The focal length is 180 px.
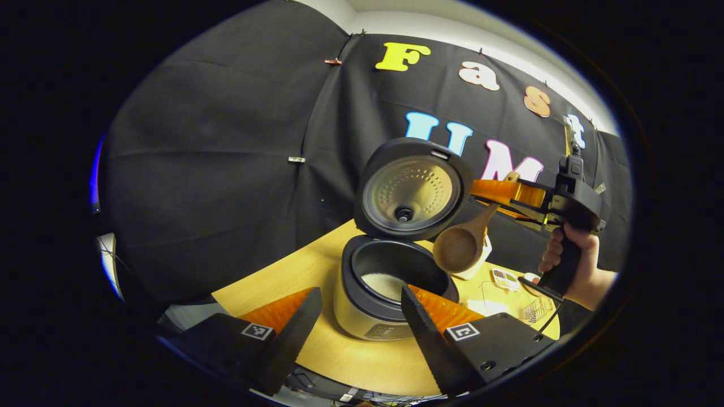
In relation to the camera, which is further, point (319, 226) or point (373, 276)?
point (319, 226)

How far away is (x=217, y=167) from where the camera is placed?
1.670 feet

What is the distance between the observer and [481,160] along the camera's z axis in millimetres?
693

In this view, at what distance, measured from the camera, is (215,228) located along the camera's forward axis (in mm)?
575

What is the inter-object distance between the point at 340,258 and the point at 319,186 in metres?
0.55

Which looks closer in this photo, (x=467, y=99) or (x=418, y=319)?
(x=418, y=319)

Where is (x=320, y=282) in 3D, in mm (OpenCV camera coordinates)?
(-108, 222, 421)

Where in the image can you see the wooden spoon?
(461, 244)

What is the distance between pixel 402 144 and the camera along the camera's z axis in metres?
0.28

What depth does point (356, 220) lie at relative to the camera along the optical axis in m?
0.39

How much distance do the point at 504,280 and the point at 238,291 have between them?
0.92 meters

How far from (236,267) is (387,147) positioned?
0.94m

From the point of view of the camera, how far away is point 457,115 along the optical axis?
0.68m

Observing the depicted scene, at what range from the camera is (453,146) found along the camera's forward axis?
727mm

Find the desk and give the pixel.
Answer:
(339, 350)

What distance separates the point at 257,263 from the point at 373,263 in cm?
80.4

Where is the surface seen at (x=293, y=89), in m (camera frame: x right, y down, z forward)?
(-0.335, -0.650, 0.651)

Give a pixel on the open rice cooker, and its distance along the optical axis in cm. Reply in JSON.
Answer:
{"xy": [390, 282], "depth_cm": 40.2}

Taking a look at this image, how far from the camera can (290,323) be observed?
0.08m

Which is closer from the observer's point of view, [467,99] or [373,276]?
[373,276]
